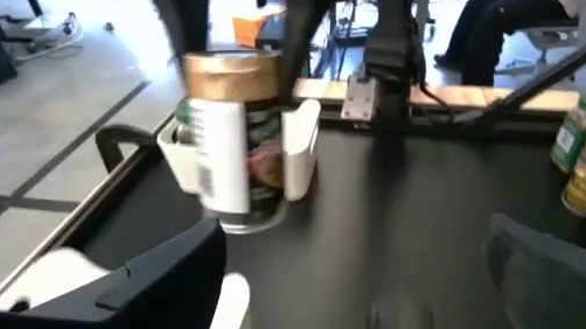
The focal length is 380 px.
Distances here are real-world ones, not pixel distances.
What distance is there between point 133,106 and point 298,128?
93.42 inches

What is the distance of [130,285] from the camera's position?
68mm

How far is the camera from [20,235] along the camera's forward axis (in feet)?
5.52

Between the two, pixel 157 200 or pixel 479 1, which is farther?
pixel 479 1

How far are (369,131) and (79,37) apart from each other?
410.3 centimetres

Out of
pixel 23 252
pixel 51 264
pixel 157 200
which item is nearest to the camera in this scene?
pixel 51 264

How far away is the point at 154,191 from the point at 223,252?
0.47 meters

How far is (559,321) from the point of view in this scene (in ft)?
0.23

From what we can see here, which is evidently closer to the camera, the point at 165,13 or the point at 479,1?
the point at 165,13

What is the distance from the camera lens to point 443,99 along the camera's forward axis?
0.68 meters

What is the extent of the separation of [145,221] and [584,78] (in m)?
2.94

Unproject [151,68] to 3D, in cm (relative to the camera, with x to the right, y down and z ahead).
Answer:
(-114.4, -78.1, 315.5)

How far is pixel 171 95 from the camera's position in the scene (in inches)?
107.75

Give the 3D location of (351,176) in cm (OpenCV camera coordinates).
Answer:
(8.4, 1.7, 53.4)

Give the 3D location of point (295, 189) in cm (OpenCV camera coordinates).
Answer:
(0.5, 3.2, 48.8)

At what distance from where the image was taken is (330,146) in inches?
23.55

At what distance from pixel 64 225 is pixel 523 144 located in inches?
25.52

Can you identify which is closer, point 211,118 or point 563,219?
point 211,118

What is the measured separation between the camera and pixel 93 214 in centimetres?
48.9

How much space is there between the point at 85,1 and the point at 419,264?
5477mm

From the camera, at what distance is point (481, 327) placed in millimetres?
337

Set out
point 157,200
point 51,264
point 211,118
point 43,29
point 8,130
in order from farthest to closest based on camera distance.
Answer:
point 43,29
point 8,130
point 157,200
point 51,264
point 211,118

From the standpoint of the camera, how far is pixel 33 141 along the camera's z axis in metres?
2.33
